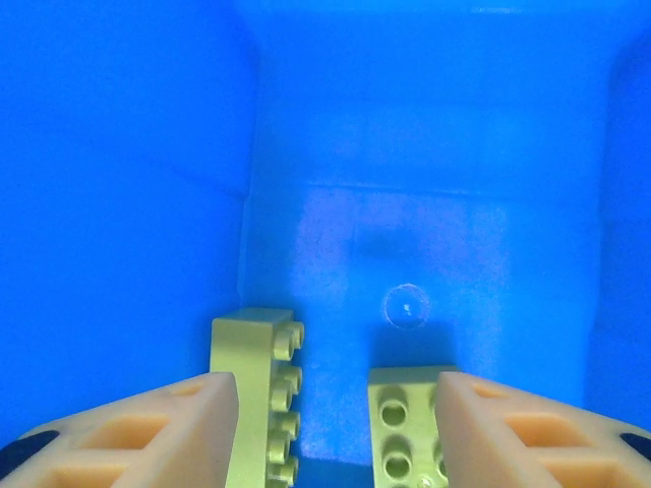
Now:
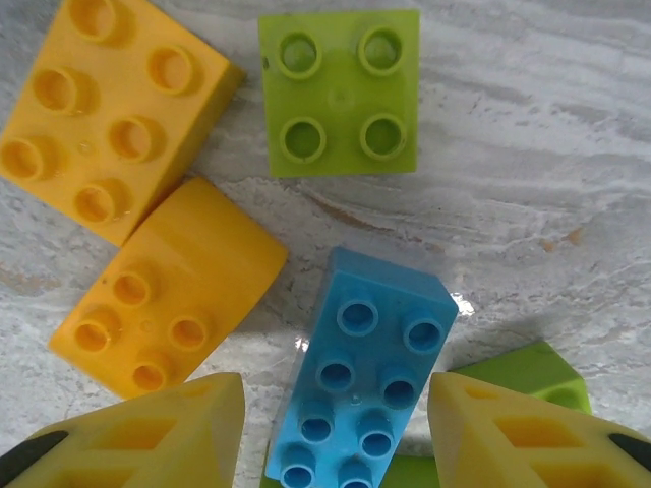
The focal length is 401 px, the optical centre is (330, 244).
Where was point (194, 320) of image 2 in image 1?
out of view
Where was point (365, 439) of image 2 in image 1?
out of view
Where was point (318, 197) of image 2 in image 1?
out of view
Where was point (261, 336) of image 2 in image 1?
out of view
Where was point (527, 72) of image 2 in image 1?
out of view
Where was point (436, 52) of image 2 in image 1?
out of view
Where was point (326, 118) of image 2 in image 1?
out of view
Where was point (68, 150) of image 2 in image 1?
out of view
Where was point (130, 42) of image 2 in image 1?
out of view
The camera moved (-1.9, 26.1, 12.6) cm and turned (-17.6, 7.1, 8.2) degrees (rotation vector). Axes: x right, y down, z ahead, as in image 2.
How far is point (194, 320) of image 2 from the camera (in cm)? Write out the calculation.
Match in image 1: out of view, so can't triangulate
Depth ≈ 9.2 cm
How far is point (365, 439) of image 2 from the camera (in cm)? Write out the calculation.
Match in image 1: out of view, so can't triangulate
Depth ≈ 10.4 cm
